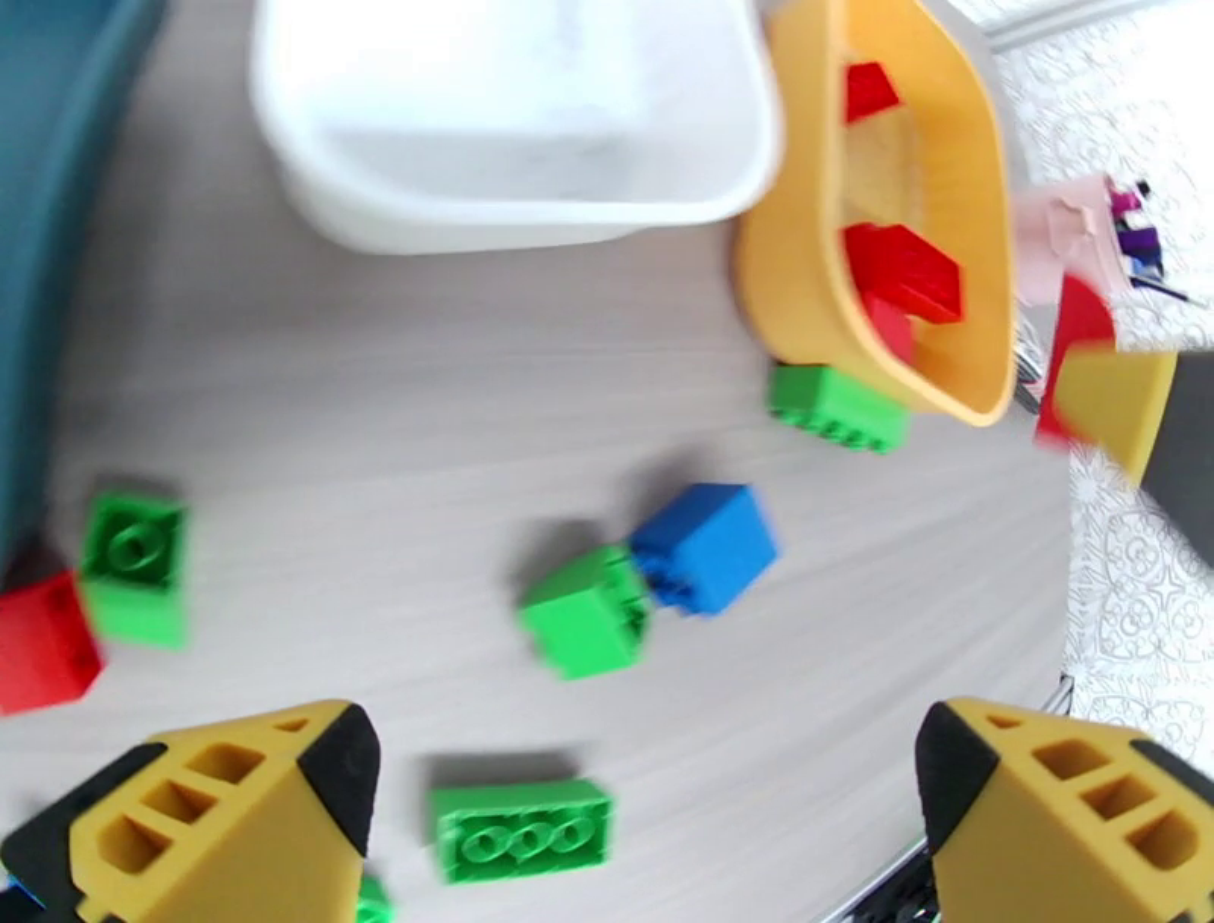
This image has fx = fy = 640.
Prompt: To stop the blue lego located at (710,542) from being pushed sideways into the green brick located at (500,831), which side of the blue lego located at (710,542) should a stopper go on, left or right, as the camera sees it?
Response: left

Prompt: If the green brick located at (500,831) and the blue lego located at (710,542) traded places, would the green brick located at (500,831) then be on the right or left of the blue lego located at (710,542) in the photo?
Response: right

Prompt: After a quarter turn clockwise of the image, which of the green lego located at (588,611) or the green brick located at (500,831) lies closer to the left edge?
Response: the green brick

